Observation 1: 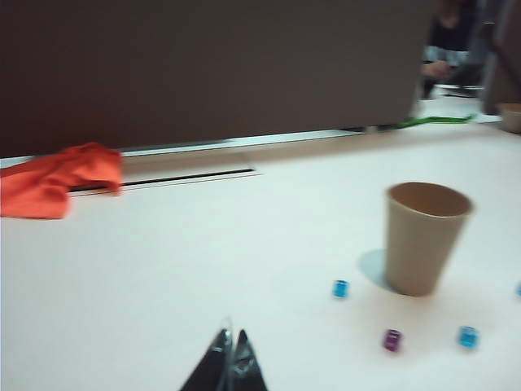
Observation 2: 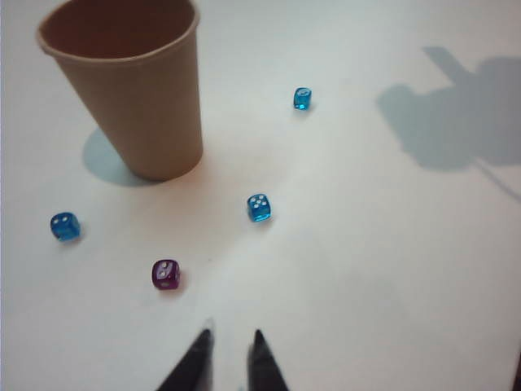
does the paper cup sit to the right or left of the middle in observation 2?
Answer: Left
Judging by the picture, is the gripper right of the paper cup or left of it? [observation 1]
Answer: Left
